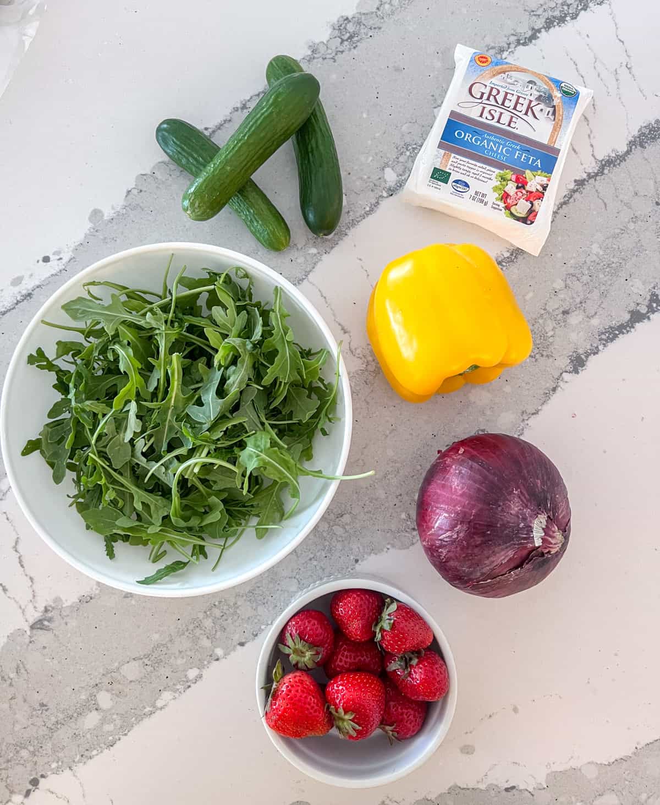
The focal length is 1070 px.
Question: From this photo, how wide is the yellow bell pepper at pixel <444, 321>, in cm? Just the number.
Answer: 8.8

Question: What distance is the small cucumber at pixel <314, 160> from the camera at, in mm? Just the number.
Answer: 628

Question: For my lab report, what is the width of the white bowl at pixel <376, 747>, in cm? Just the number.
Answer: 12.0

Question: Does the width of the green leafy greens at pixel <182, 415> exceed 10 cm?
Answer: Yes.

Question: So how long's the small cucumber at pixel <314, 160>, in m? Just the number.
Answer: 0.107

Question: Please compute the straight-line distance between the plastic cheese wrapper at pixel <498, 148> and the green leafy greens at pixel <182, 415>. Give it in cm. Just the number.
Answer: 26.0

